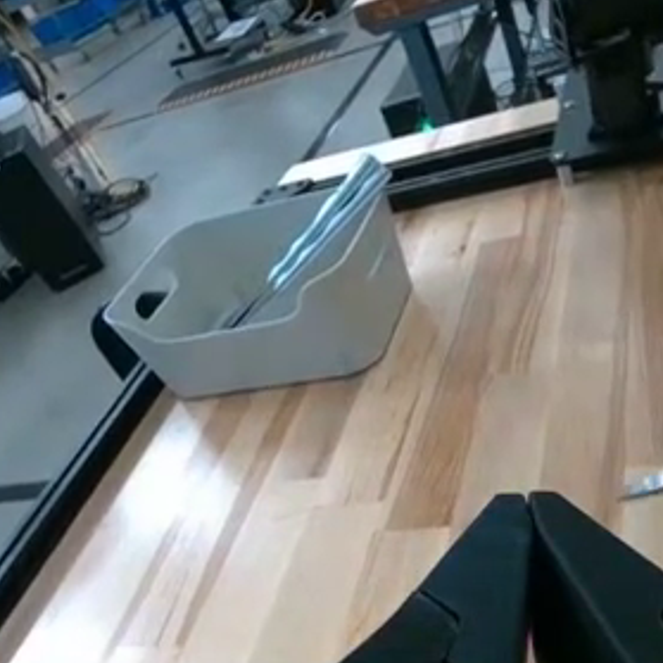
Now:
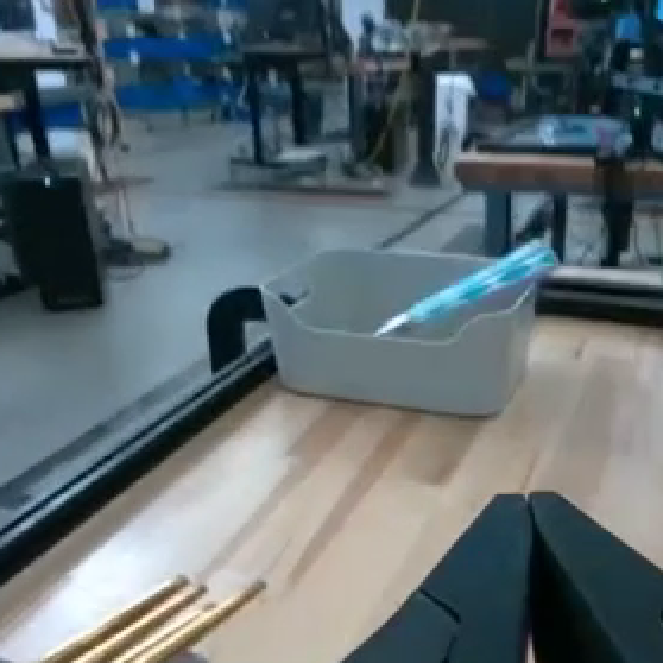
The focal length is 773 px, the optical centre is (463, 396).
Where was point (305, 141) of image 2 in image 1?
[236, 12]
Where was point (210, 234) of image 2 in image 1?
[180, 151]
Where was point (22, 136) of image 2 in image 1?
out of view
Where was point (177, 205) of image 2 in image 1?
[137, 133]
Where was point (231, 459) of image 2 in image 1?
[130, 504]
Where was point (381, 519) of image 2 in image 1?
[263, 536]
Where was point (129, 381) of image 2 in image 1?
hidden
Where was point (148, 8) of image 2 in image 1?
out of view
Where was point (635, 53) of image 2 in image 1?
out of view
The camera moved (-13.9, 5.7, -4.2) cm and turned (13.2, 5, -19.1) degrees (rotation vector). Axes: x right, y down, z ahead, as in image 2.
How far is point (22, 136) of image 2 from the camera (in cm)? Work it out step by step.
In image 1: out of view, so can't triangulate
Depth by eye ≈ 404.8 cm
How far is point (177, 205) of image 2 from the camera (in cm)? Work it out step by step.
In image 1: (137, 133)
Lens distortion: small
Corrected for the turn = (137, 133) rotated by (-13.2, -5, 19.1) degrees = (154, 213)
Disparity in x = 154 − 177 = -23 px
Pixels from centre = 154 − 463 = -309 px
Depth = (focal length × move right − pixels from centre × move ahead) / disparity = (773 × (-13.9) − (-309) × (-4.2)) / (-23) = (-10744.7 − 1297.8) / (-23) = -12042.5 / (-23) = 523.6 cm
